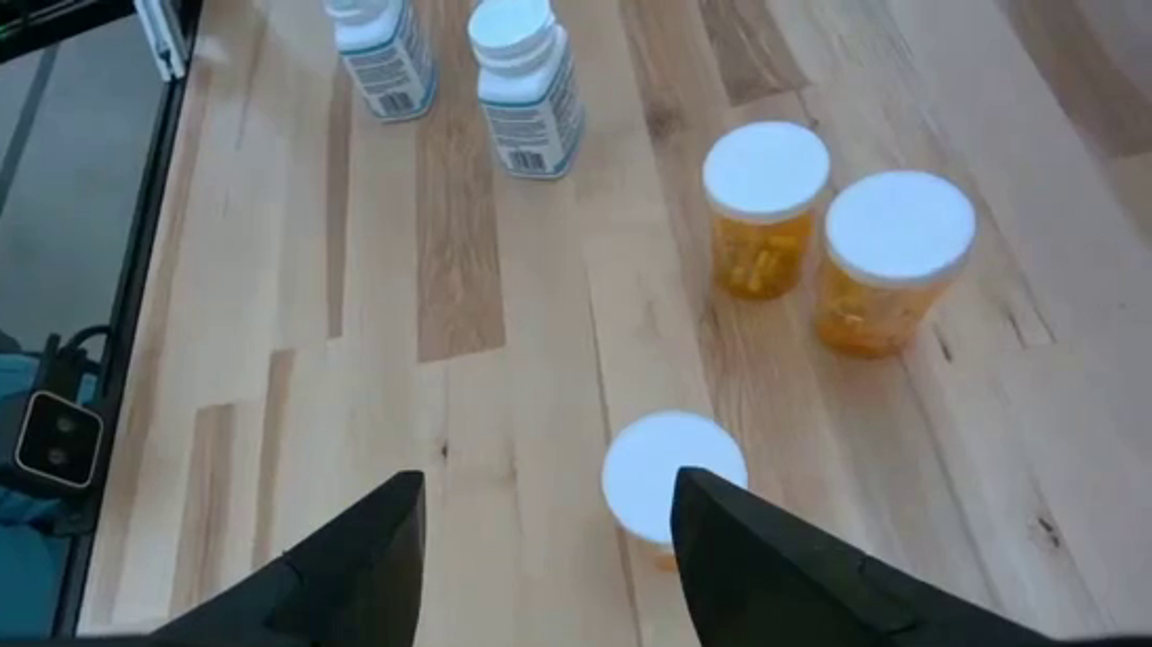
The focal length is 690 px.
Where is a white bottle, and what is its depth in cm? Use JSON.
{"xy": [517, 34], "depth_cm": 30.8}
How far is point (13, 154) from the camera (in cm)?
166.4
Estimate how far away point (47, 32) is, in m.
0.615
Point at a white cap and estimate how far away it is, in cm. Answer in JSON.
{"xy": [902, 213], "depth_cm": 23.5}
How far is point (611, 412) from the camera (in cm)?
30.7
